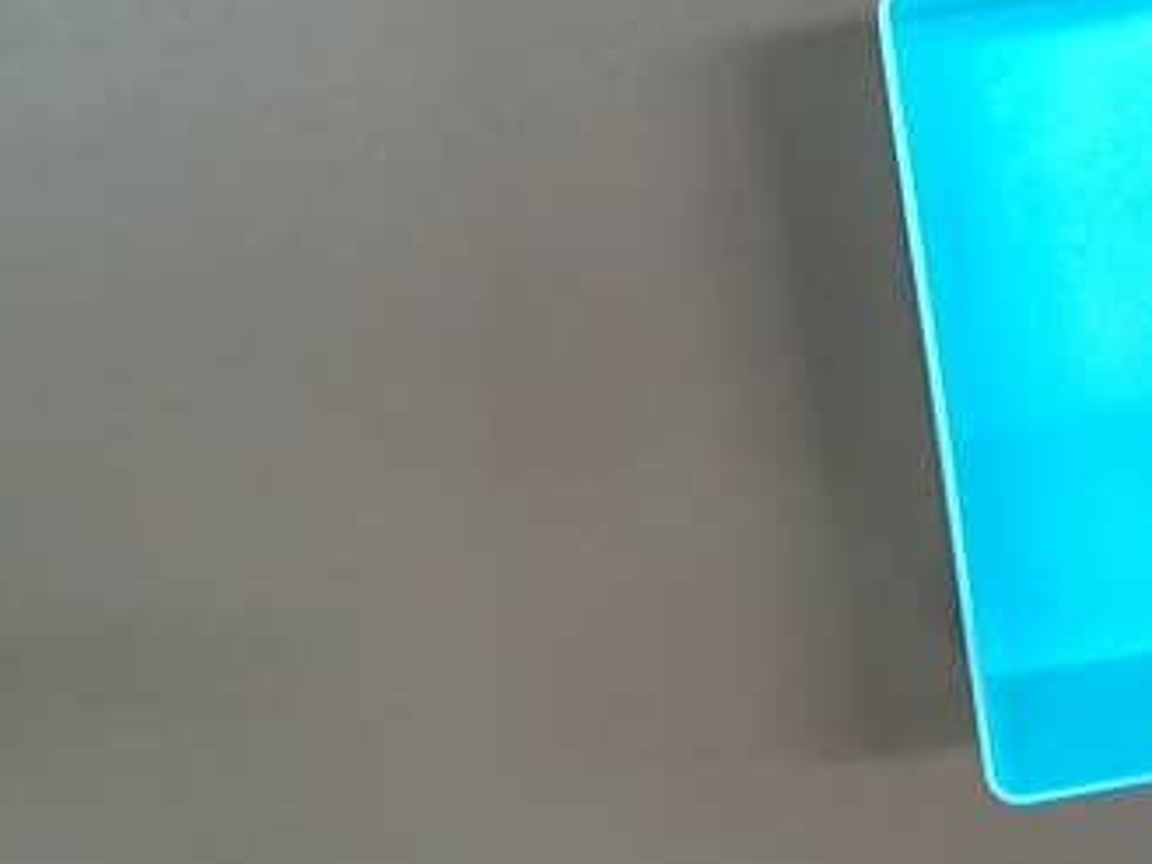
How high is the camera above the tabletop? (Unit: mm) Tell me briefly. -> The camera is at 593 mm.
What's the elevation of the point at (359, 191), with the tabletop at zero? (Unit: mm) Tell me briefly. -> Its height is 0 mm.
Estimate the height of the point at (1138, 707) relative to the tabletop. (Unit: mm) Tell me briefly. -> It's 55 mm up.
